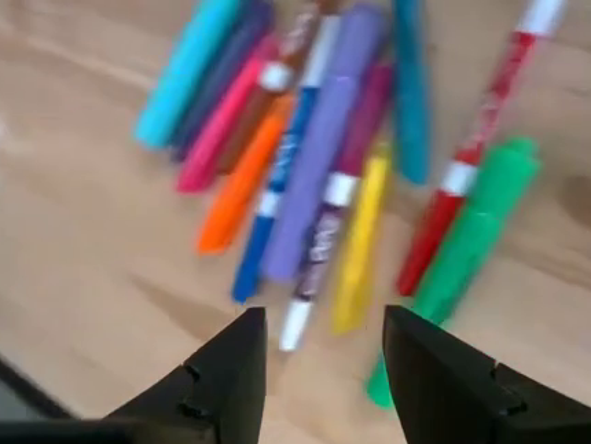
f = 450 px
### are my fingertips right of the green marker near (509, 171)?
No.

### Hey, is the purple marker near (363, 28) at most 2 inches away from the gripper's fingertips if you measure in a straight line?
No.

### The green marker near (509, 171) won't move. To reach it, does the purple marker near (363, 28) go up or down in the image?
Down.

